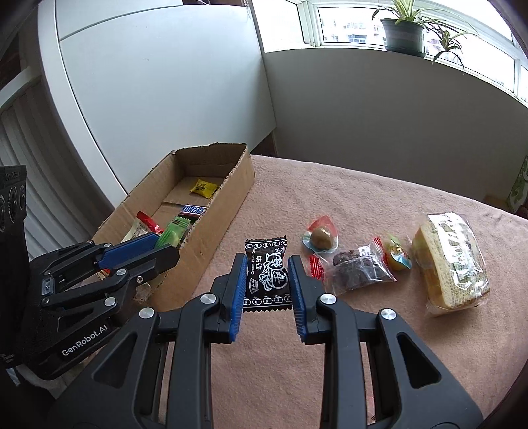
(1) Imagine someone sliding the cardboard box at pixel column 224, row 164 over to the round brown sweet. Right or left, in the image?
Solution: Right.
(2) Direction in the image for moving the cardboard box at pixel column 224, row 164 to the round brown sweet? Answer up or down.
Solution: Down.
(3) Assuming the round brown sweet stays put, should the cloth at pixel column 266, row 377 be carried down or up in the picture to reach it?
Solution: Up.
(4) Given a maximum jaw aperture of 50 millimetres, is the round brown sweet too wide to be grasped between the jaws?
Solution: No.
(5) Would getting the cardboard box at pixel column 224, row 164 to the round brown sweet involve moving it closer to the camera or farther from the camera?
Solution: Closer.
